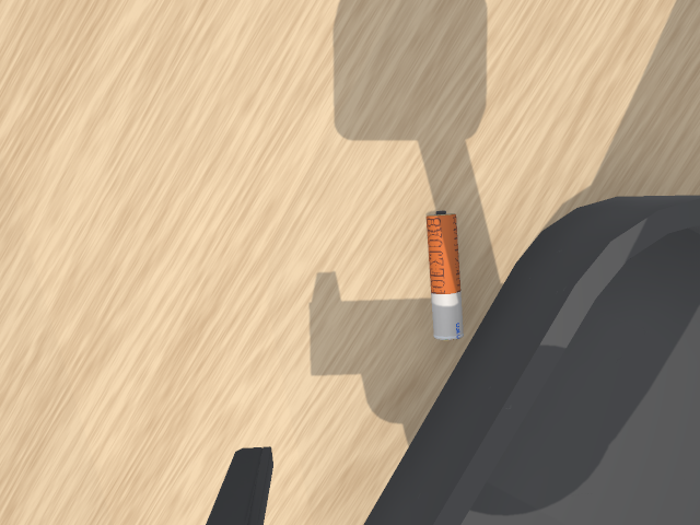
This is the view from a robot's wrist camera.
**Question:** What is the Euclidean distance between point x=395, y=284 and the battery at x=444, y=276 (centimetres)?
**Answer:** Roughly 2.0 centimetres

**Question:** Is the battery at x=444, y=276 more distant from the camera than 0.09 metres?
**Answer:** Yes

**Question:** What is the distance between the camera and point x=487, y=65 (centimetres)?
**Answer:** Roughly 22.5 centimetres

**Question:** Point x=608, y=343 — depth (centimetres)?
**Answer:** Roughly 23.1 centimetres

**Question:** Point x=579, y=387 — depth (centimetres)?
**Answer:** Roughly 23.3 centimetres

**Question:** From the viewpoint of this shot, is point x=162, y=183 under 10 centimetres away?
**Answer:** No

